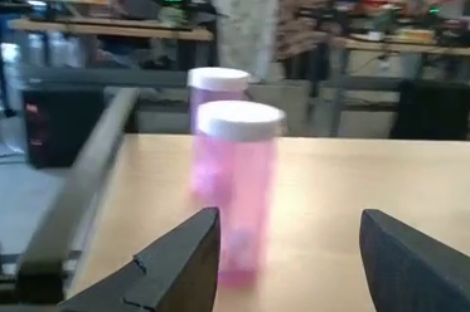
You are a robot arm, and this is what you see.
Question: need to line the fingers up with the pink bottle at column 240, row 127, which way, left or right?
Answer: Left, I think.

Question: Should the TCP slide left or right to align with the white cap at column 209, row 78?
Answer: Left, judging by the image.

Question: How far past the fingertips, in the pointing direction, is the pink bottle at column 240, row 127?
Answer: Around 39 millimetres to go.

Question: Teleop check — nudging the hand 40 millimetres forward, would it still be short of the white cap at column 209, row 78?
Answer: Yes

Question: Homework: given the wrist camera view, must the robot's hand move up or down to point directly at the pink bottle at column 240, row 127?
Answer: Up in the wrist-cam view.

